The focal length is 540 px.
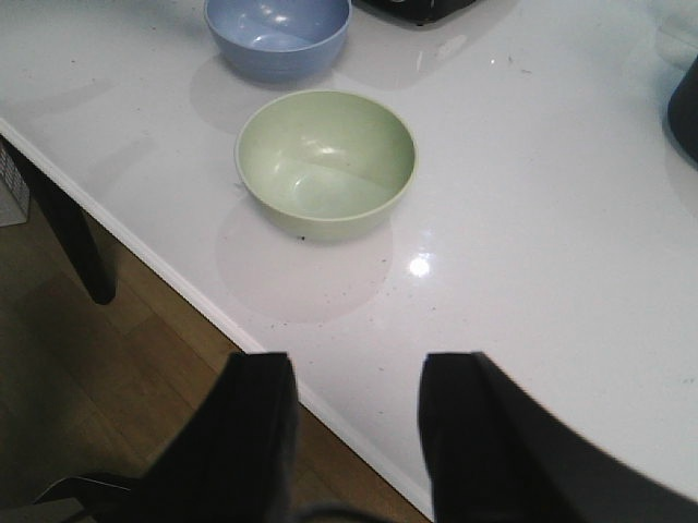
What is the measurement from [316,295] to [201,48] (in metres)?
0.310

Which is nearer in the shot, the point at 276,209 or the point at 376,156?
the point at 276,209

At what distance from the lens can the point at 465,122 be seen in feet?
1.660

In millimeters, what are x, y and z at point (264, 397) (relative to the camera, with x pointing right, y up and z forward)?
(-14, -26, 93)

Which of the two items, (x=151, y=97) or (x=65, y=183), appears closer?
(x=65, y=183)

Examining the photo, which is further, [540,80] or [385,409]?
[540,80]

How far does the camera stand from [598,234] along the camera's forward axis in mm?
438

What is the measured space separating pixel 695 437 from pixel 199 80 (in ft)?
1.621

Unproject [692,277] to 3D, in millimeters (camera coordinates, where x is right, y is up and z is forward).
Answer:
(268, -22, 419)

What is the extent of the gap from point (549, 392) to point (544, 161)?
0.217m

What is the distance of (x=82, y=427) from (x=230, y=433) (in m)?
1.108

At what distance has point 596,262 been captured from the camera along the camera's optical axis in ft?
1.386

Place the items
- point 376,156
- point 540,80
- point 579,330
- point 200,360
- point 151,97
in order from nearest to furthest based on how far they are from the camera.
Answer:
point 579,330 < point 376,156 < point 151,97 < point 540,80 < point 200,360

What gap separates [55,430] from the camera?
3.367 feet

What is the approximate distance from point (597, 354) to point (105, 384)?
3.220 ft

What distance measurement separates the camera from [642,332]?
0.389 m

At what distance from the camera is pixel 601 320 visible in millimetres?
393

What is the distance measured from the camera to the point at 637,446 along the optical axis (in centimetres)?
34.3

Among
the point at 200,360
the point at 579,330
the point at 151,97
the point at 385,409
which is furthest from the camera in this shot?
the point at 200,360

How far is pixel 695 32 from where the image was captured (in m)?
0.615

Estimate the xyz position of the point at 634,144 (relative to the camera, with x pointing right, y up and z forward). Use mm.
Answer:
(267, 97, 502)

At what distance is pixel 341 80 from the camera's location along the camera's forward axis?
0.532 metres

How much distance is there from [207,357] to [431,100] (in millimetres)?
797
